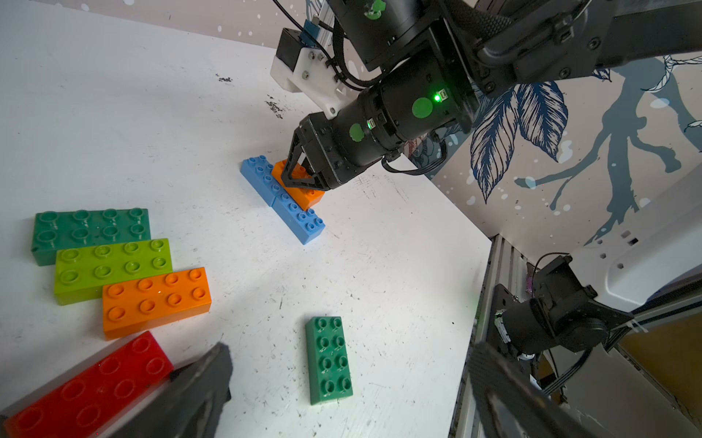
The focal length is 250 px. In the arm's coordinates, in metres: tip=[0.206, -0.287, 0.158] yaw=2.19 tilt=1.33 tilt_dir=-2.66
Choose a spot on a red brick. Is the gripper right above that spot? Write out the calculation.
Red brick: at (87, 391)
Going straight down, the gripper lands at: (253, 424)
Gap right in the picture: about -0.101 m
Gap up in the picture: about 0.003 m
Picture right, in the arm's axes = (cos(yaw), sin(yaw)) = (cos(2.19), sin(2.19)) = (-0.580, 0.814)
Picture up, in the arm's axes = (-sin(yaw), cos(yaw)) = (-0.814, -0.580)
Move = gap right * picture right + gap up * picture up = -0.101 * (-0.580, 0.814) + 0.003 * (-0.814, -0.580) = (0.056, -0.084) m
Target = tip + move = (0.206, -0.287) + (0.056, -0.084) = (0.262, -0.371) m
Length of the move = sqrt(0.056^2 + (-0.084)^2) = 0.101 m
Lined up (within 0.02 m)? 0.101 >= 0.02, so no
